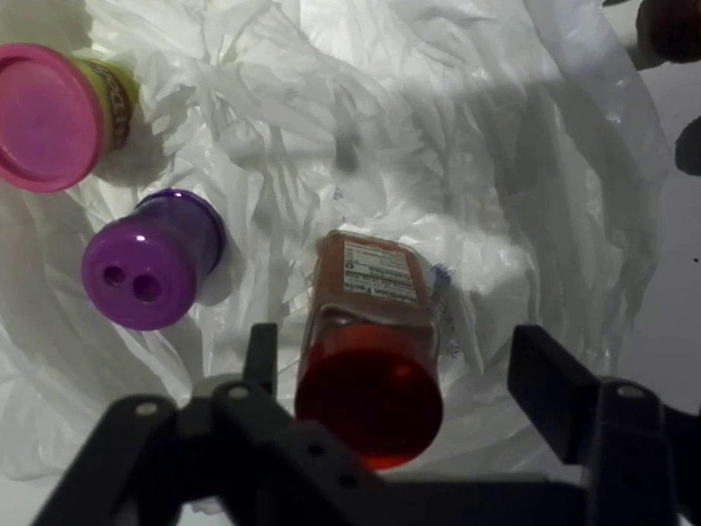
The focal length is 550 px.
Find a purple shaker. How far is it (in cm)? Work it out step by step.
Position in the image: (152, 254)
Edges: (106, 226), (199, 288)
Span in the image = √((199 − 106)² + (288 − 226)²) = 112 px
Real span ≈ 4.1 cm
Distance = focal length × real span / span in the image = 550 × 4.1 / 112 = 20.1 cm
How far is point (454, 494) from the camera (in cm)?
9.3
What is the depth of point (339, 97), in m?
0.225
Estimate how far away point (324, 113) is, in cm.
22.8
